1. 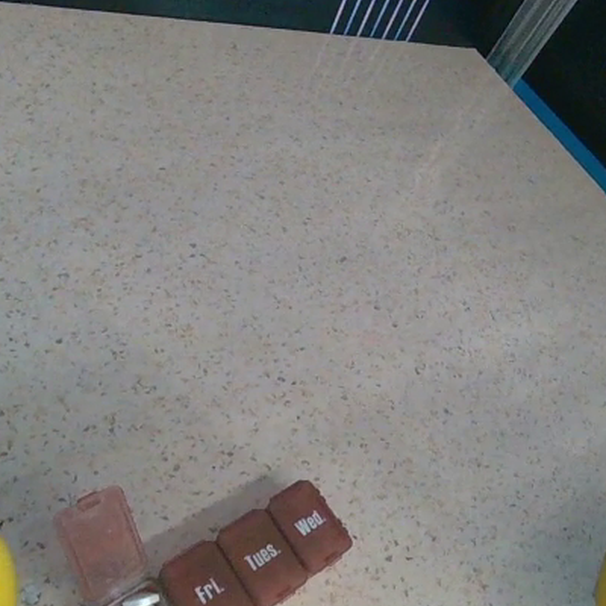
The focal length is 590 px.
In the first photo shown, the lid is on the left.
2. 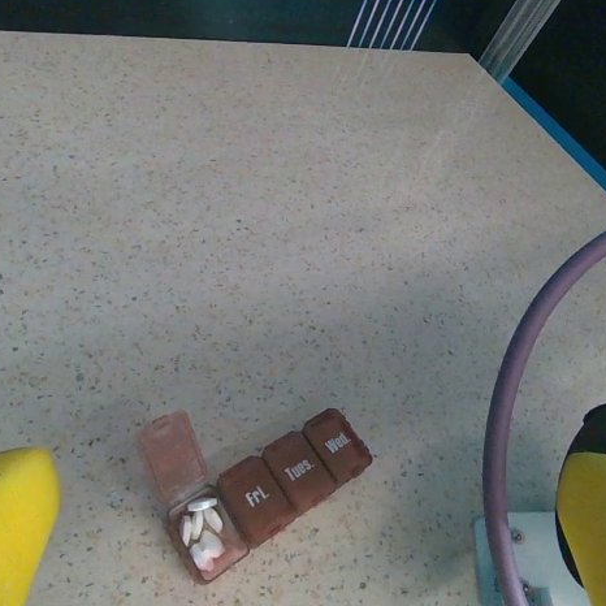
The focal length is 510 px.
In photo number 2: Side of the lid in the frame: left.
